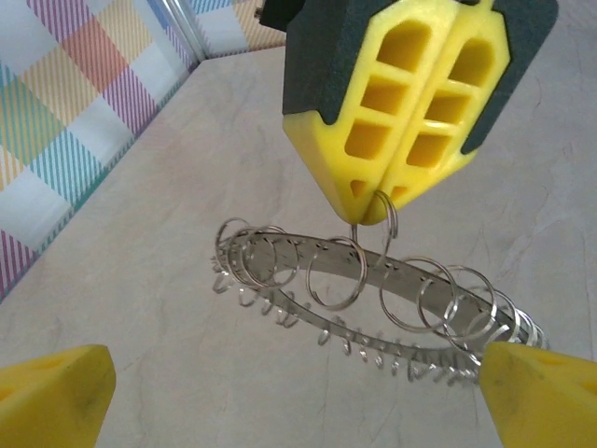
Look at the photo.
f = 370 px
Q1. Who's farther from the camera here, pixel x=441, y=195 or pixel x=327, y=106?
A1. Pixel x=441, y=195

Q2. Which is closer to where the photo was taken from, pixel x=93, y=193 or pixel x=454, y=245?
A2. Pixel x=454, y=245

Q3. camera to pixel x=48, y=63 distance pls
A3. 538 mm

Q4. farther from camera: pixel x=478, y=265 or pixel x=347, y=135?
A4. Pixel x=478, y=265

